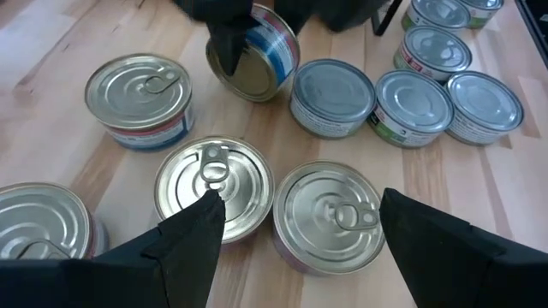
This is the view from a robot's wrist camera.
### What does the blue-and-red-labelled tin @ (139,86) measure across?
3.3 in.

